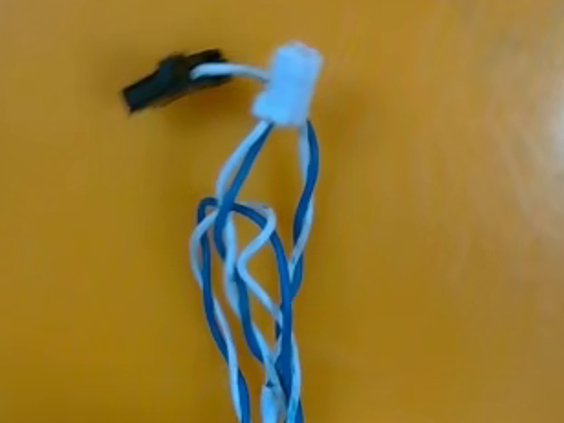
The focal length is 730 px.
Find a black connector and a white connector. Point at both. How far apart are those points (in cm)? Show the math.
Black connector: pixel (174, 77), depth ≈ 9.6 cm
White connector: pixel (290, 85), depth ≈ 9.6 cm
Gap across the image ≈ 1.5 cm
Depth gap = 9.6 - 9.6 = 0.0 cm
Straight-line distance = √(gap across the image² + depth gap²) = √(1.5² + 0.0²) = 1.5 cm
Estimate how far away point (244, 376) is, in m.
0.107
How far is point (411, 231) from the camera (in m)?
0.104
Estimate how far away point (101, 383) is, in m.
0.106
